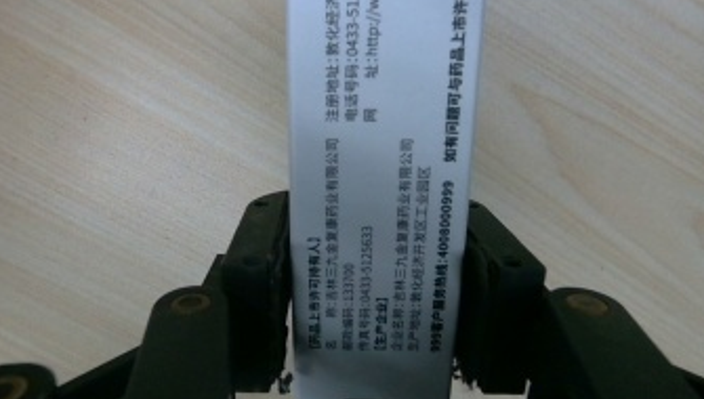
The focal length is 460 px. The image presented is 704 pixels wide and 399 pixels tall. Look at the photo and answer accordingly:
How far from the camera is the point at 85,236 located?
0.17m

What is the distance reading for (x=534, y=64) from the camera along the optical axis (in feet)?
0.53

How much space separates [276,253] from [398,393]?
1.46 inches

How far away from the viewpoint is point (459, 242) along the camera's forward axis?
0.264ft

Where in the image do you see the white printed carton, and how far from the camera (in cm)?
(381,106), 7.4 cm

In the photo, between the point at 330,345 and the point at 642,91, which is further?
the point at 642,91

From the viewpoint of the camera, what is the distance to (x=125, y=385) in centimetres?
6.4

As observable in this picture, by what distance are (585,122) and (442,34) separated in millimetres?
119

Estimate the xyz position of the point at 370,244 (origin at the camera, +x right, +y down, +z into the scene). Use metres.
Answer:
(0.003, 0.008, 0.080)

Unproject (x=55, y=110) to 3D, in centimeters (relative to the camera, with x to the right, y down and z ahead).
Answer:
(-10.6, -3.2, 15.6)

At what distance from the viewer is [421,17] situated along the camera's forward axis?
7.1 cm

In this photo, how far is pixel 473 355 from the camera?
81 mm

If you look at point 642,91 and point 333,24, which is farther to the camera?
point 642,91

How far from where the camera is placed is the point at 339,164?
0.251 ft

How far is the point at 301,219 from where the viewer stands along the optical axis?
8.0cm

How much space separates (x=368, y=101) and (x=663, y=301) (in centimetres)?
17.8

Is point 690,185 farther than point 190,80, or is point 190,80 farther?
point 690,185

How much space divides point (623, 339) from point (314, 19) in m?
0.06
